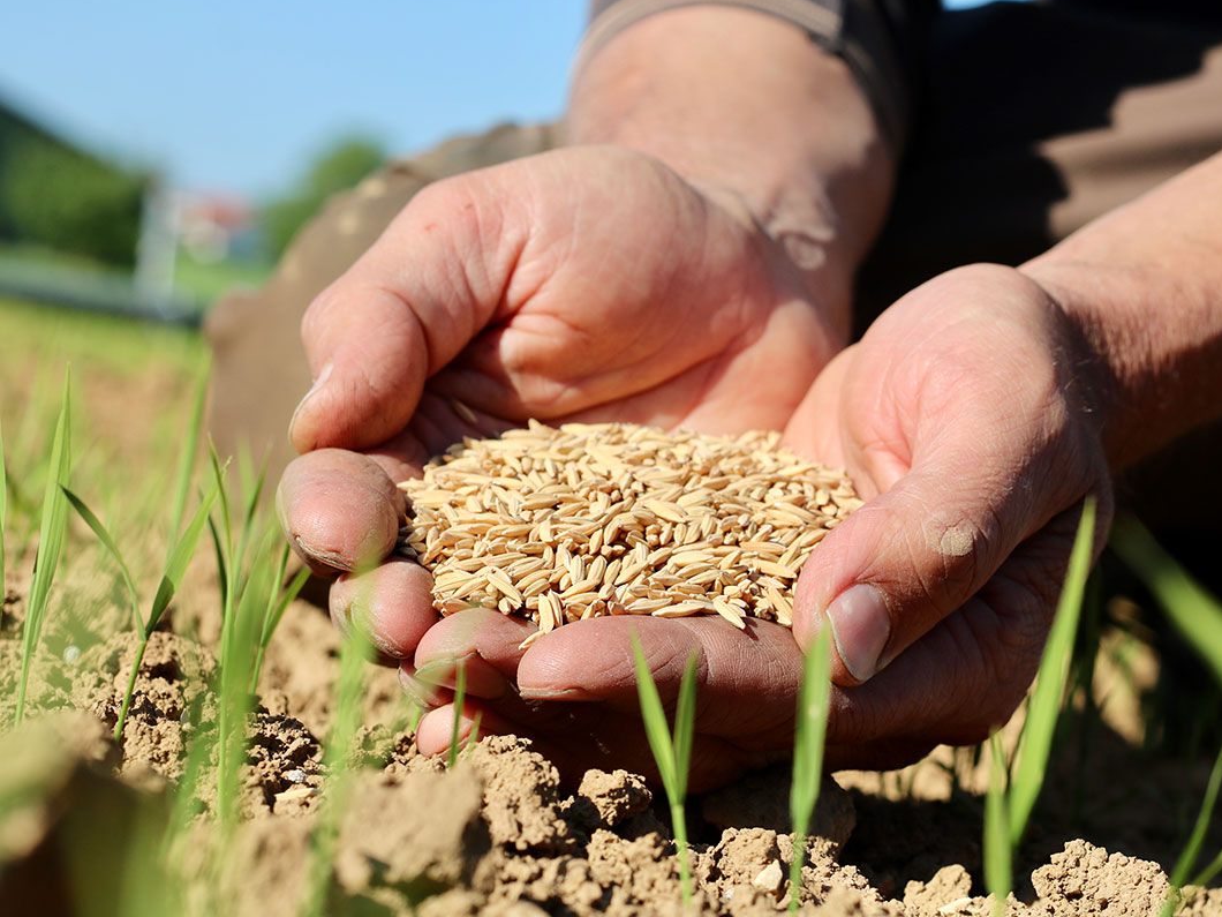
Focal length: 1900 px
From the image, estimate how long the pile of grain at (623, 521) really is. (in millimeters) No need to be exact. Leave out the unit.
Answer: 112
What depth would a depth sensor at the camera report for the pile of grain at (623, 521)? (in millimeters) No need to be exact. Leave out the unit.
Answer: 469
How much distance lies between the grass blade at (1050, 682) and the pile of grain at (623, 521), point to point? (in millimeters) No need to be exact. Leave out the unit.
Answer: 142
